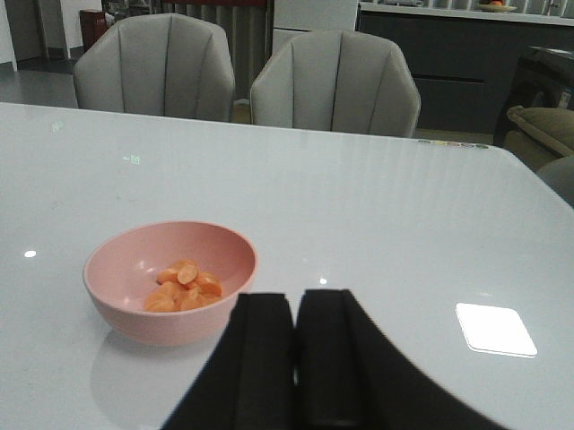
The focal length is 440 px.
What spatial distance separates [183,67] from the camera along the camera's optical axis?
136.5 centimetres

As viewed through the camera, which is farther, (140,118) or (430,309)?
(140,118)

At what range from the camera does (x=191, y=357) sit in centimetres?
34.6

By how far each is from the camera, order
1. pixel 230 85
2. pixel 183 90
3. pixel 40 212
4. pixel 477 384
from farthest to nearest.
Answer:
pixel 183 90
pixel 230 85
pixel 40 212
pixel 477 384

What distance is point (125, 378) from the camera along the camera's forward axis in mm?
325

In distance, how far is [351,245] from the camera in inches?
20.26

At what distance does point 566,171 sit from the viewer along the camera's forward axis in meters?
0.750

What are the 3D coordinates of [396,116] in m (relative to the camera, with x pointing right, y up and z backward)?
(0.311, 0.245, -1.222)

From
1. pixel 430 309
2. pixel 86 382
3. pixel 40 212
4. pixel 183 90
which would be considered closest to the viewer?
pixel 86 382

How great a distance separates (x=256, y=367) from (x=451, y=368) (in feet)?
1.040

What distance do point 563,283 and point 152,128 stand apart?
0.713m

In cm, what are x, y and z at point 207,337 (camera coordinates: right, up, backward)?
(-6.3, -10.9, -36.5)

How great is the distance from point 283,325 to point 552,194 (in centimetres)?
72.8

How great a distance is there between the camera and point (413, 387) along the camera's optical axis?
7.8cm

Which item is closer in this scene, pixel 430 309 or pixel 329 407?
pixel 329 407

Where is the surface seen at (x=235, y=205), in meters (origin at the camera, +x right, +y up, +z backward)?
(-0.065, -0.001, -0.589)

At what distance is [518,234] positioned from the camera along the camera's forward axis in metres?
0.571

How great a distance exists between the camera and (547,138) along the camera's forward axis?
1.418m

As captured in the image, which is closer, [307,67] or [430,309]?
[430,309]

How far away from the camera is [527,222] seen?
1.975 ft

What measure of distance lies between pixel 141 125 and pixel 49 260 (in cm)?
46.9

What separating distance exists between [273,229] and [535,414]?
31.5 centimetres

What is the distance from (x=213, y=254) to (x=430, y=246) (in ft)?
0.874
